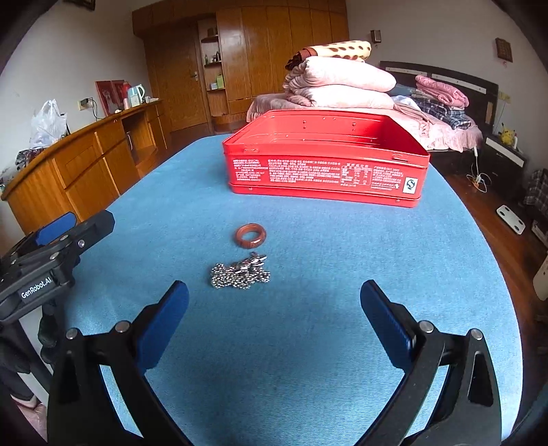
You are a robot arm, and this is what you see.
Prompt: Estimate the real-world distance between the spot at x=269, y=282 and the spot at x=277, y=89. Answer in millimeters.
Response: Approximately 3628 millimeters.

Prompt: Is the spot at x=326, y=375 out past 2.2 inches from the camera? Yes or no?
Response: Yes.

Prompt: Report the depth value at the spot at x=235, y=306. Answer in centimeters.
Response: Approximately 14.7 centimeters.

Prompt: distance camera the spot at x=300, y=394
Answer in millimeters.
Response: Approximately 94 millimeters.

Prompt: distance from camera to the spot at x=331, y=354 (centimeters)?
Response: Approximately 11.2 centimeters.

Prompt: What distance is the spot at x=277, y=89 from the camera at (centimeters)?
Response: Approximately 297.7 centimeters.

